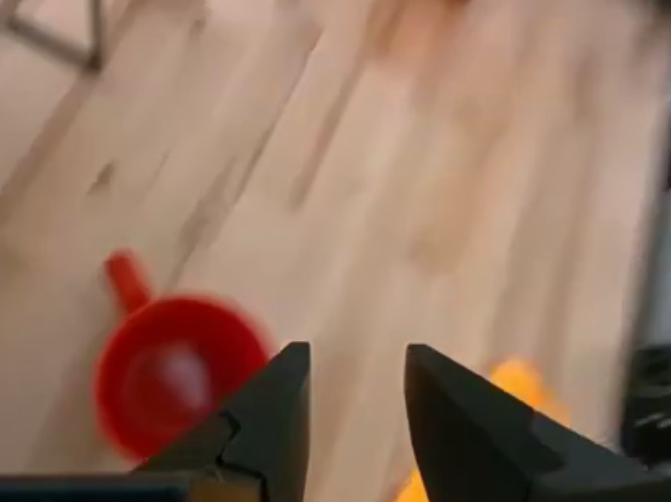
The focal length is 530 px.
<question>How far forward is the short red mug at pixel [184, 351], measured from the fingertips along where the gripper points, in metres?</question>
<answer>0.183 metres</answer>
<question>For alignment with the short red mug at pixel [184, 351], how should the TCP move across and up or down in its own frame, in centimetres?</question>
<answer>8.6 centimetres left, 9.6 centimetres down</answer>
